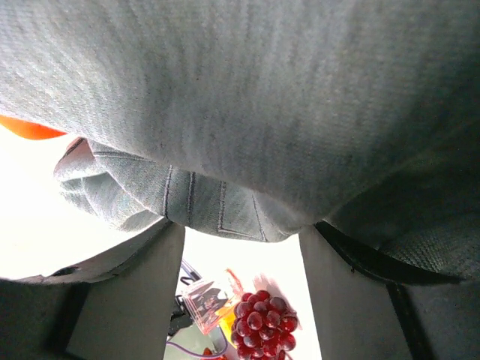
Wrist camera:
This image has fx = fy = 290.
The cloth at 242,119 closer than 0.06 meters to the fingertips?
Nope.
